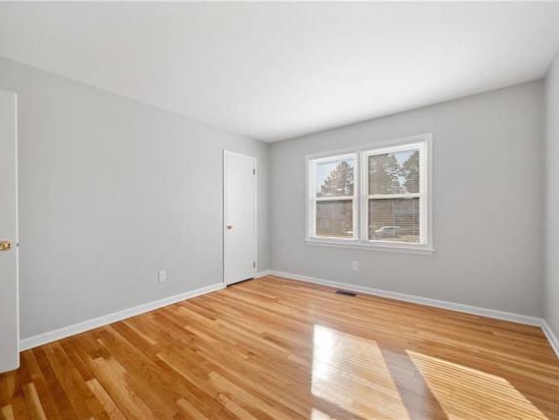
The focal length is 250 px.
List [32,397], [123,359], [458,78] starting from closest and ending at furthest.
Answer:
[32,397]
[123,359]
[458,78]

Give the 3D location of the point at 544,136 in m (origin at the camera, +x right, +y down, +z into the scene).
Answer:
(2.59, -0.72, 2.54)

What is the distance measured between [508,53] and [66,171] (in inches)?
162

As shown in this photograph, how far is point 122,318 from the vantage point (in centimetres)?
275

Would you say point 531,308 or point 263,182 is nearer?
point 531,308

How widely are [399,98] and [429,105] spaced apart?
51cm

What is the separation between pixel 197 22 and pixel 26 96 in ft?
5.76

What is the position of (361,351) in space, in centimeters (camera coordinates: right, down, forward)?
(69, 120, 215)

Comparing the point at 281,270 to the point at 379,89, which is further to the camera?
the point at 281,270

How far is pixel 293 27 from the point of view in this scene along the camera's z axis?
5.96 ft

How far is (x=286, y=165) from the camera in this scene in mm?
4591

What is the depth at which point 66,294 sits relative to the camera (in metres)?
2.38

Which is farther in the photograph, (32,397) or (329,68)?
(329,68)

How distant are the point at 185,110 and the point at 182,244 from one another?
177cm

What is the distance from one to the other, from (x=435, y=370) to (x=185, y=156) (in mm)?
3474

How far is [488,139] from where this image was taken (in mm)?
2824

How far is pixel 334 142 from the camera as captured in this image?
13.2 feet

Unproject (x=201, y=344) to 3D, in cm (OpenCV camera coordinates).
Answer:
(-70, 121, 224)

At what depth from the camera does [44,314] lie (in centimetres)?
224

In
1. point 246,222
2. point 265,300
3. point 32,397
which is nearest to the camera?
point 32,397

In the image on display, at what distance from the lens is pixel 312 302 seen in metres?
3.29

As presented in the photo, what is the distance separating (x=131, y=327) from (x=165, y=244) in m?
0.99

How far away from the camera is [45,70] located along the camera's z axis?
2282mm
